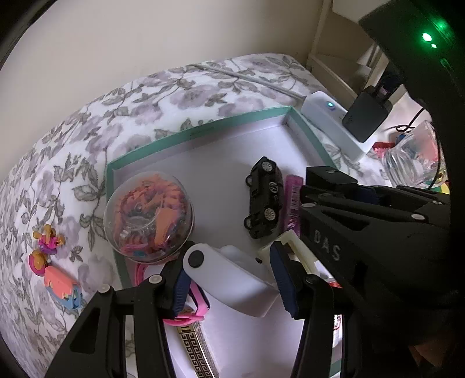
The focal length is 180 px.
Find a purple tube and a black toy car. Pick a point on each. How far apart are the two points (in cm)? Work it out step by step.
Purple tube: pixel (291, 198), depth ≈ 16.4 cm
Black toy car: pixel (264, 198), depth ≈ 14.6 cm
Gap across the image ≈ 3.0 cm
Depth gap = 16.4 − 14.6 = 1.8 cm
Straight-line distance = √(gap across the image² + depth gap²) = √(3.0² + 1.8²) = 3.5 cm
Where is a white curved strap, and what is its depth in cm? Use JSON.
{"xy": [232, 278], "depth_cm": 7.7}
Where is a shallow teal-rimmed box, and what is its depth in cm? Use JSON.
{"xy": [200, 130], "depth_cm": 18.1}
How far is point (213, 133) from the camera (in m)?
0.191
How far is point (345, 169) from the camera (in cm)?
19.5
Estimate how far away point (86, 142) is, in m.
0.209
